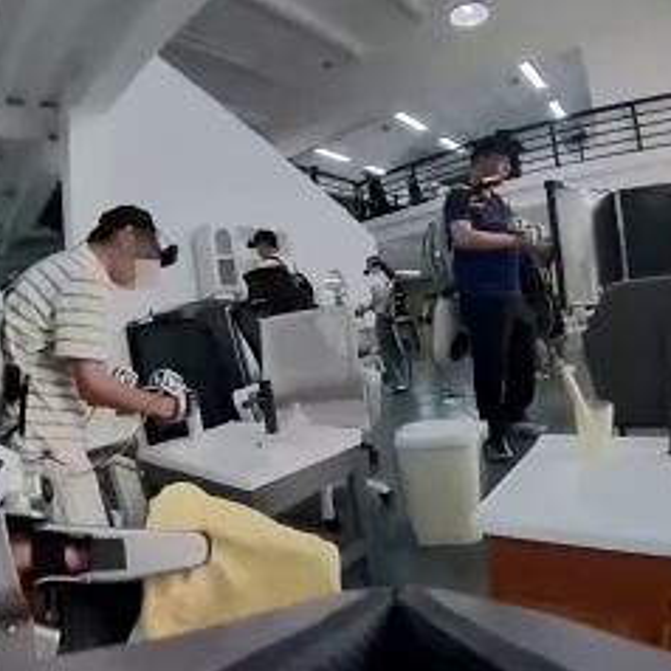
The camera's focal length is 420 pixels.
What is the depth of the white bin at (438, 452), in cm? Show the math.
Physical span ≈ 25.5 cm
Edges: (404, 482), (480, 482)
Span in pixels = 480 - 404 = 76 px
Depth = focal length · physical span / span in pixels = 420 · 25.5 / 76 = 140.9 cm
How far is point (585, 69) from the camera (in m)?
4.905
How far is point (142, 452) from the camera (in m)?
1.290
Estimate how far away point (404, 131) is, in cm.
628.0
